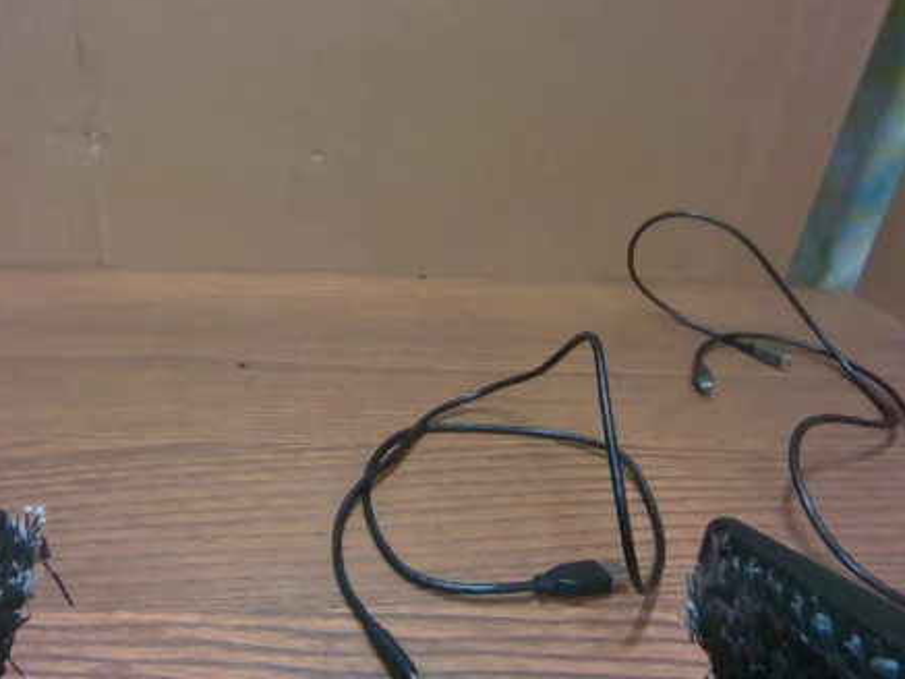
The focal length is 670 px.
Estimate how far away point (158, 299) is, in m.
0.567
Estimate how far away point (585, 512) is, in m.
0.361
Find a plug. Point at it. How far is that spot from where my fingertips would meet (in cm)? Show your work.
Where the fingertips would meet: at (369, 549), depth ≈ 9.5 cm
Plug: at (576, 578), depth ≈ 31.1 cm
Ahead = object depth - fingertip depth = 31.1 - 9.5 = 21.6 cm
Right of the fingertips ≈ 9.6 cm
Down from the fingertips ≈ 9.3 cm
Straight-line distance = √(ahead² + right² + down²) = √(21.6² + 9.6² + 9.3²) = 25.4 cm
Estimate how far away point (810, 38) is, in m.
0.566
